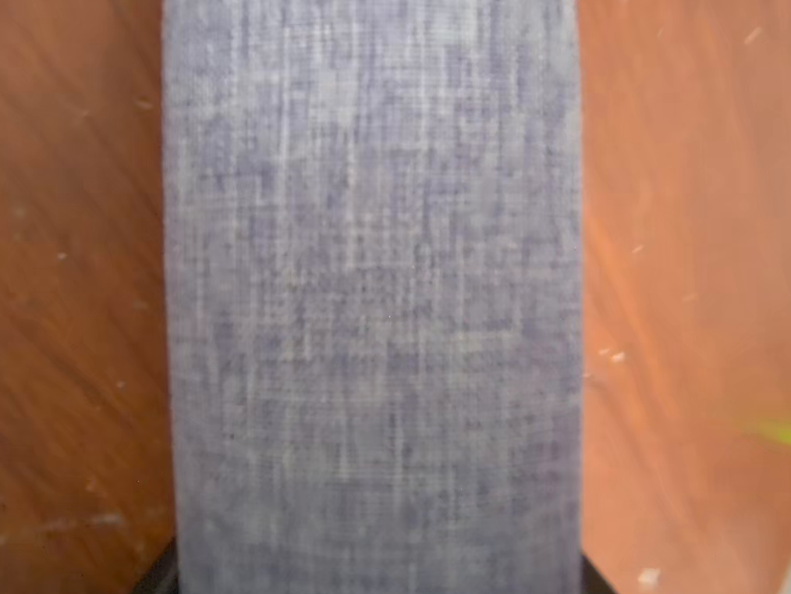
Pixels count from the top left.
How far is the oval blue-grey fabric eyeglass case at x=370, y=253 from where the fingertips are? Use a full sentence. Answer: The gap between the jaw tips and the oval blue-grey fabric eyeglass case at x=370, y=253 is about 5.7 centimeters.
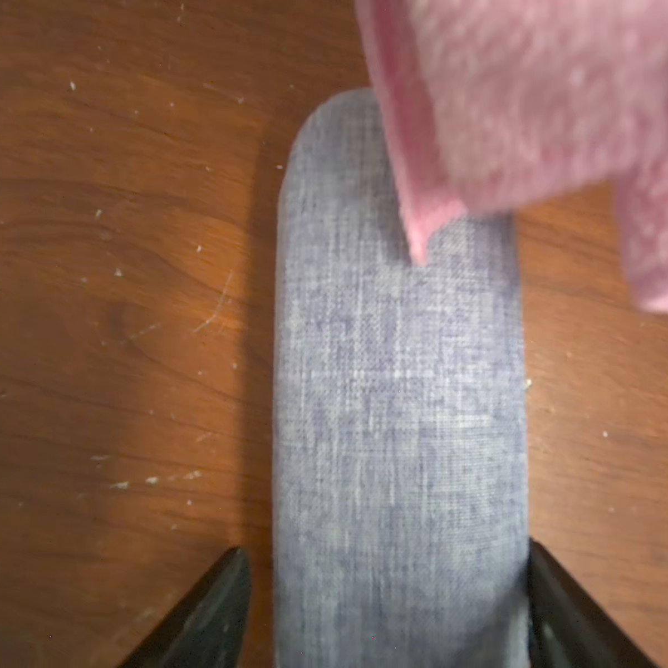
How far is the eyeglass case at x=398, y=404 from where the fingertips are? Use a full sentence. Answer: The gap between the jaw tips and the eyeglass case at x=398, y=404 is about 4.1 centimeters.
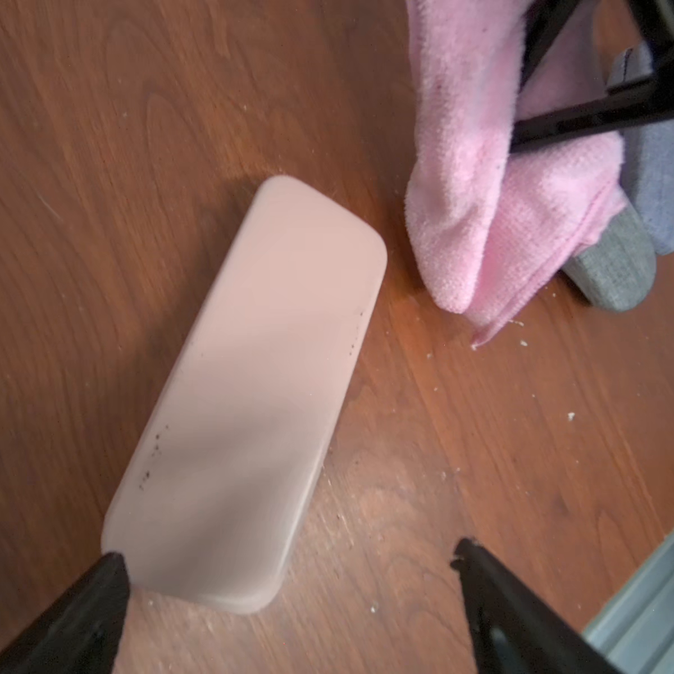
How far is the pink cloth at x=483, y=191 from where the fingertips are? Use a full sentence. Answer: The gap between the jaw tips and the pink cloth at x=483, y=191 is about 13.9 centimeters.
